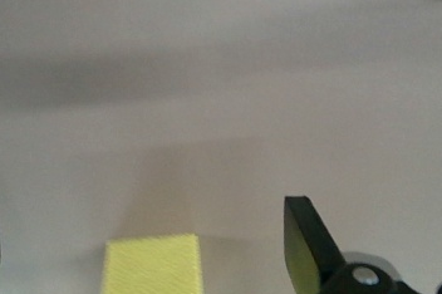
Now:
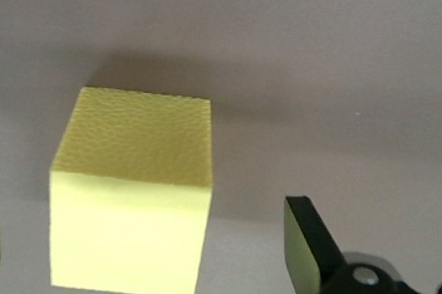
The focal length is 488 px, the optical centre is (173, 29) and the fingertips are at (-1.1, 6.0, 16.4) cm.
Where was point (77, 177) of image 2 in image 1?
out of view
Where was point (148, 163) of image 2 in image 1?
out of view
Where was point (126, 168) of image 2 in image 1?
out of view
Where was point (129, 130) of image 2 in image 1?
[144, 273]
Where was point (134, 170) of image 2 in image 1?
out of view
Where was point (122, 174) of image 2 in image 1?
out of view
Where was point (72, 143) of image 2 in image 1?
[108, 293]
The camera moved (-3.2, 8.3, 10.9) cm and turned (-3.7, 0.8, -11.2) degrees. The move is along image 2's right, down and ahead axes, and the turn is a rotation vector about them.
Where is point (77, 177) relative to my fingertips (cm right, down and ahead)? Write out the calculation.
Match in image 1: out of view, so can't triangulate
Estimated depth ≈ 17.2 cm
Right of the camera = (x - centre x) × depth / focal length = (77 - 173) × 17.2 / 488 = -3.4 cm
Down from the camera = (y - centre y) × depth / focal length = (177 - 29) × 17.2 / 488 = 5.2 cm
From the fingertips = (right, down, depth) - fingertips = (-3.4, 5.2, 17.2) - (-1.1, 6.0, 16.4) = (-2.3, -0.8, 0.8) cm
Is that point where the fingertips would close? maybe
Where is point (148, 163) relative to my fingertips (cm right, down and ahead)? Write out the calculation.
Match in image 1: out of view, so can't triangulate
Estimated depth ≈ 18.1 cm
Right of the camera = (x - centre x) × depth / focal length = (148 - 173) × 18.1 / 488 = -0.9 cm
Down from the camera = (y - centre y) × depth / focal length = (163 - 29) × 18.1 / 488 = 5.0 cm
From the fingertips = (right, down, depth) - fingertips = (-0.9, 5.0, 18.1) - (-1.1, 6.0, 16.4) = (0.2, -1.0, 1.7) cm
Is that point where the fingertips would close? no
